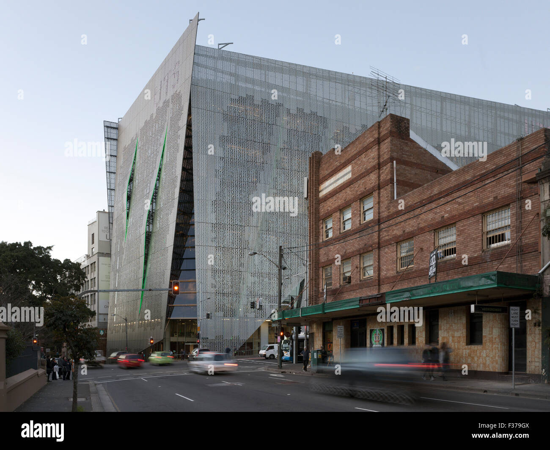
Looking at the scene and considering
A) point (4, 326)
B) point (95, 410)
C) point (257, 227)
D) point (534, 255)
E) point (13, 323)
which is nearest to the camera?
point (4, 326)

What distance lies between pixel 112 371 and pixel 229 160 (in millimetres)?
33053

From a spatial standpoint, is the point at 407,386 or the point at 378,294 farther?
the point at 378,294

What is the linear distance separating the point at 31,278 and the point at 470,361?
164 feet

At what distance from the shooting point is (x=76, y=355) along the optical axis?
15.6m

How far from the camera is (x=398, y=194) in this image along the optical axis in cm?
3219

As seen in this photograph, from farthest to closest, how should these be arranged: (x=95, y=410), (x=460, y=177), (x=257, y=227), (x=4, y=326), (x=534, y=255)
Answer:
(x=257, y=227) > (x=460, y=177) > (x=534, y=255) > (x=95, y=410) > (x=4, y=326)

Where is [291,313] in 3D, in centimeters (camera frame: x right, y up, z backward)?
(119, -651, -3916)

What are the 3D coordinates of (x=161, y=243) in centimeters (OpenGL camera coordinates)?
(-1609, -258, -7569)

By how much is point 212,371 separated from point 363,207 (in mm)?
14133

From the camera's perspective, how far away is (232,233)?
69.9 meters

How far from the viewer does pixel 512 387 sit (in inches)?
775

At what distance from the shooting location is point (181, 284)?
248 feet

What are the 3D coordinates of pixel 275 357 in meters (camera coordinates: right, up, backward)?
(0.07, -15.48, -62.50)

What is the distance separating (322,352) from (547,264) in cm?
1865

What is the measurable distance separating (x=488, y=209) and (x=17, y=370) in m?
20.7

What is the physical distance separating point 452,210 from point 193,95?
48.6m

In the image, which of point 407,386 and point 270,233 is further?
point 270,233

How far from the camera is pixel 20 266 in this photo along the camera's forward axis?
195 ft

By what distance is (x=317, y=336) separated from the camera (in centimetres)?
4112

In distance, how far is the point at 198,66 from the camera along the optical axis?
69000 millimetres

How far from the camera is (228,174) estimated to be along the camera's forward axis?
6944 cm

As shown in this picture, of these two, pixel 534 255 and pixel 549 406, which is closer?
pixel 549 406
